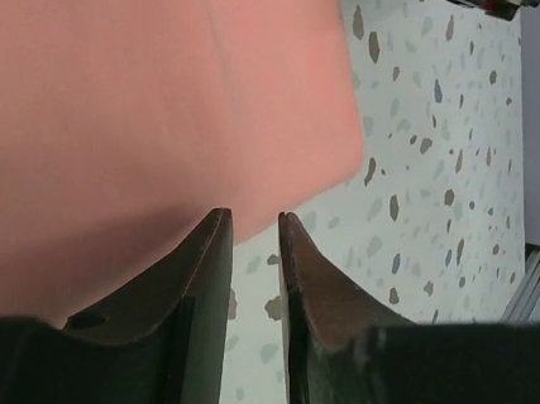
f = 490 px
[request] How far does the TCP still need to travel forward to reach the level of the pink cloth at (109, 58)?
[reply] about 41 mm
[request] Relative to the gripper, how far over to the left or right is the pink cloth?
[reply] left 46 mm
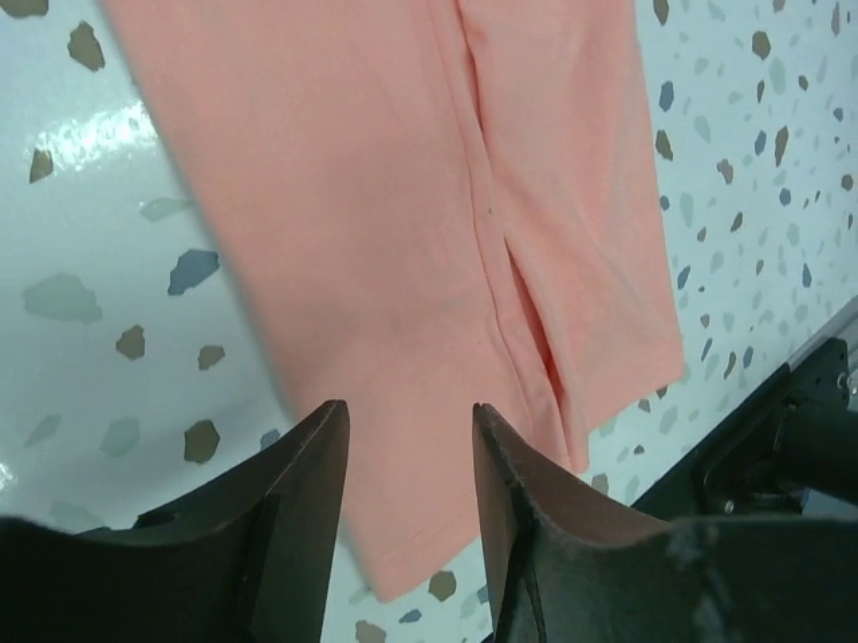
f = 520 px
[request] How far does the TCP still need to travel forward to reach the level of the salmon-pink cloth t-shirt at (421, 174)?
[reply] about 107 mm
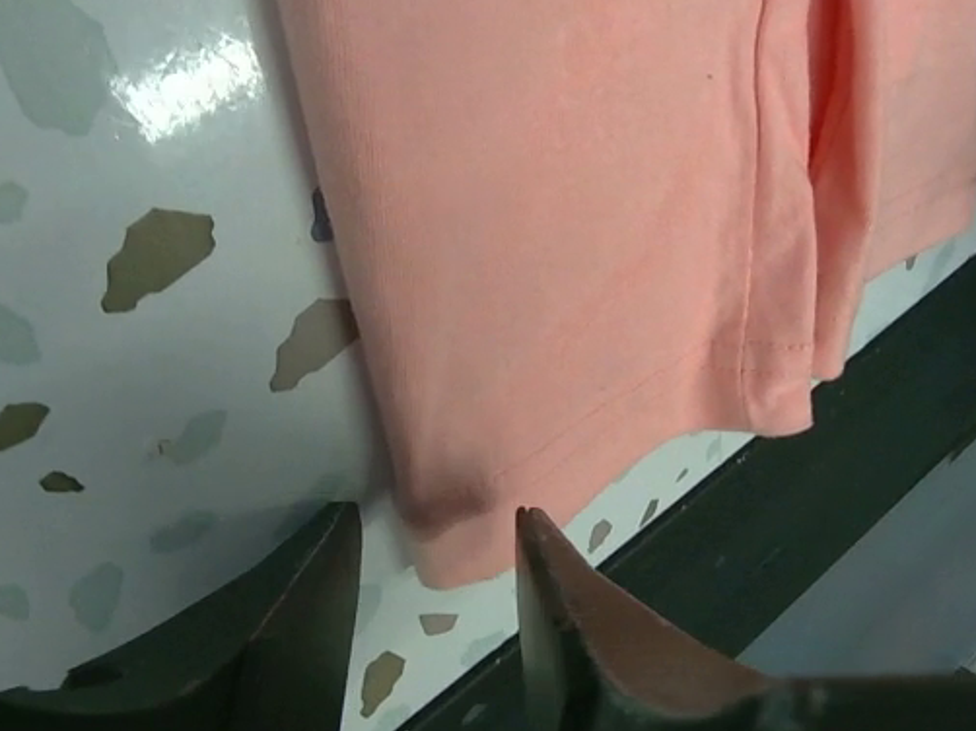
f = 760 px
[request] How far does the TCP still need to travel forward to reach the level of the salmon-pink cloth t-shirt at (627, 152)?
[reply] about 43 mm
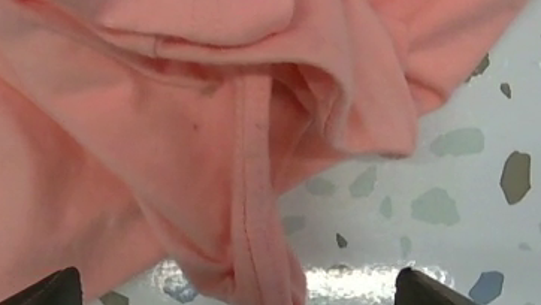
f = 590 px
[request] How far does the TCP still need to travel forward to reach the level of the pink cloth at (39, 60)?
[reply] about 62 mm
